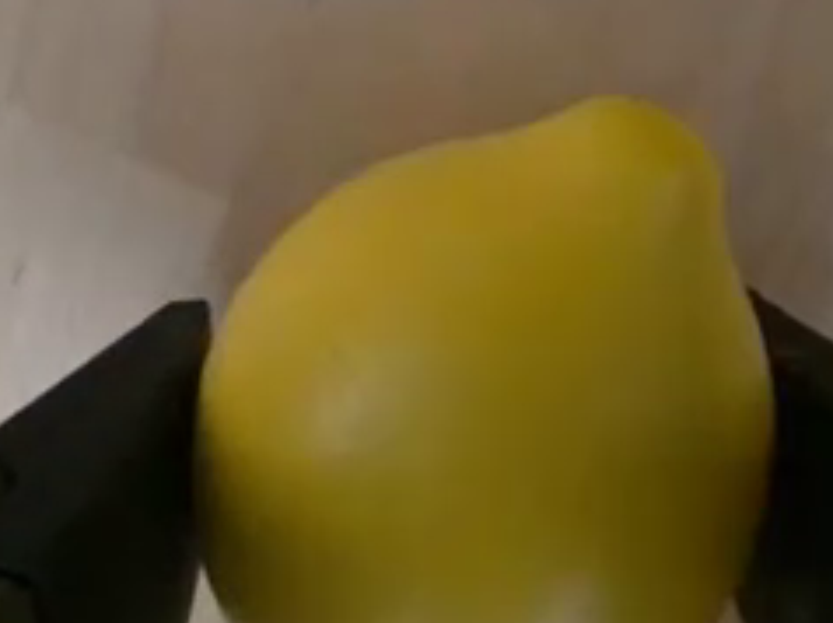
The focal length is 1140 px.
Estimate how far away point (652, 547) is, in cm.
7.6
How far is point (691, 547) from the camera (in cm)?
7.7
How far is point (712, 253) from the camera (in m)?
0.08
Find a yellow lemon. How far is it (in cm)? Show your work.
Location: (488, 432)
Edge pixels: (204, 521), (769, 372)
Span in pixels = sqrt((769 - 204)^2 + (521 - 372)^2) = 584 px
Real span ≈ 4.2 cm
Depth = focal length * real span / span in pixels = 1140 * 4.2 / 584 = 8.2 cm
